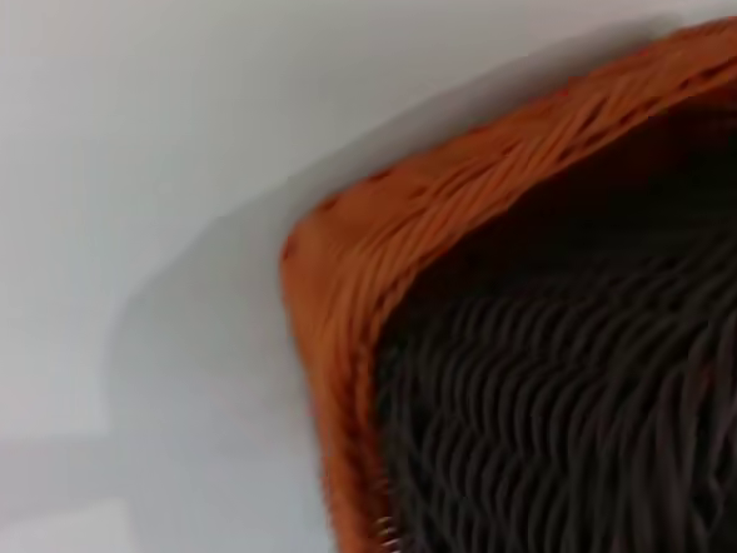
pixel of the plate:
Not in view
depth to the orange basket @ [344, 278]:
0.228 metres
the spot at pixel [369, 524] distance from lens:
0.263 metres
